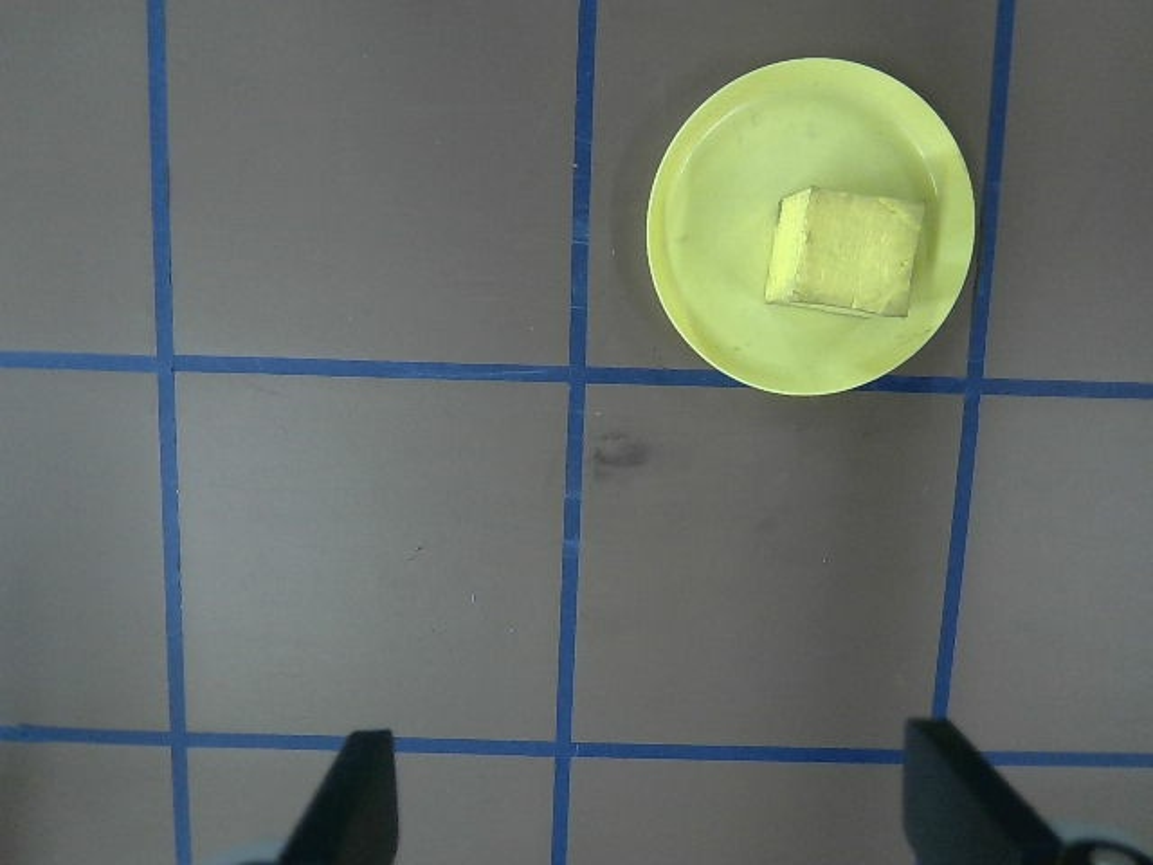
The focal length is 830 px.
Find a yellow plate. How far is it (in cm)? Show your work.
Location: (835, 125)
Opposite edges: (691, 345), (929, 107)
Apparent size = sqrt((929 - 691)^2 + (345 - 107)^2) = 337 px
Actual size ≈ 18.4 cm
Distance from the camera = focal length * actual size / apparent size = 830 * 18.4 / 337 = 45.3 cm
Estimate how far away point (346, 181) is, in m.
0.480
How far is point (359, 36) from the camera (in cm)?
46.8
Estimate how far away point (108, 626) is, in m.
0.518
